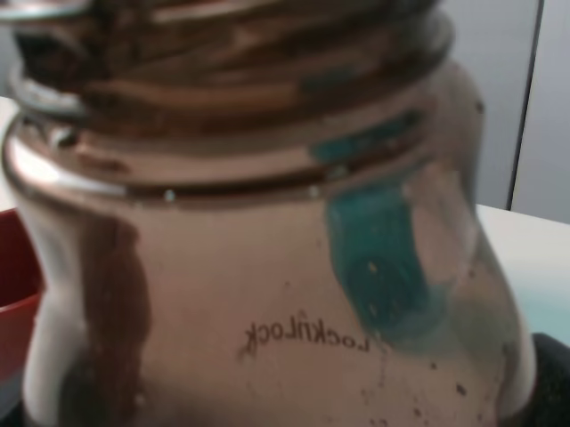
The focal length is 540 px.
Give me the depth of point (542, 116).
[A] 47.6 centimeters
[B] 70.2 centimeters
A

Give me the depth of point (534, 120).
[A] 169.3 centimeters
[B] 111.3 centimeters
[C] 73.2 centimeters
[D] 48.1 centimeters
D

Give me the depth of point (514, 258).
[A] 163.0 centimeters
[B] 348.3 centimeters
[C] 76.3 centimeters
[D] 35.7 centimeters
D

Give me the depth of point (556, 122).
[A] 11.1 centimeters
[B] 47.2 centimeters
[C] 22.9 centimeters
B

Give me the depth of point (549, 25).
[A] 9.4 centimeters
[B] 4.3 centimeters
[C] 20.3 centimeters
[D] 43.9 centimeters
D

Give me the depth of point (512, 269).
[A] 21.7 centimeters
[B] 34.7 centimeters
B

